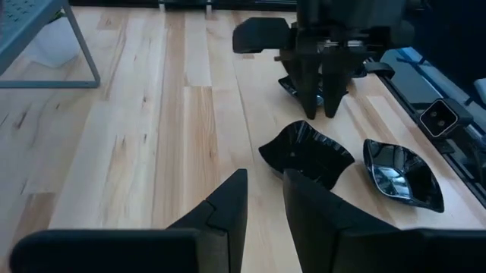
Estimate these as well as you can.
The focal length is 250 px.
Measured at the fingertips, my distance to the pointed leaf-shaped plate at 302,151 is 21.7 cm.
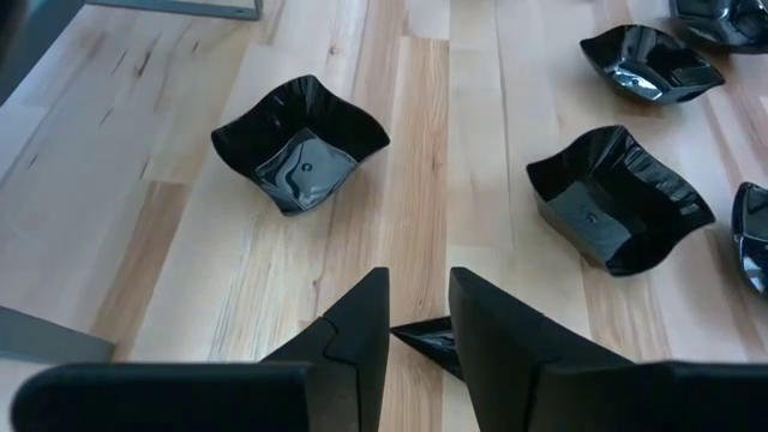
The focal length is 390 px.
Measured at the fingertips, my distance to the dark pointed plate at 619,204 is 21.7 cm.
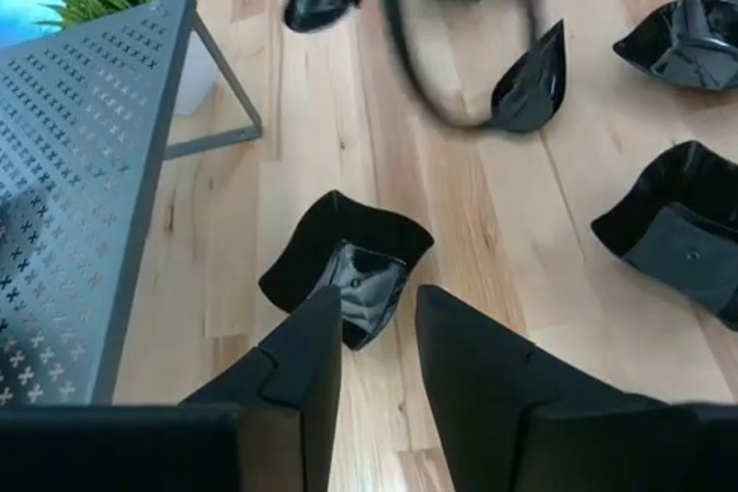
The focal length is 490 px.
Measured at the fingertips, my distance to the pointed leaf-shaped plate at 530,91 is 29.9 cm.
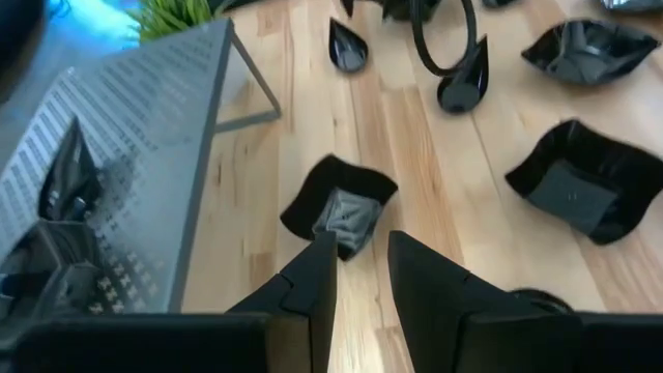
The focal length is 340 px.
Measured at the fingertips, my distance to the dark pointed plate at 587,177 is 26.6 cm.
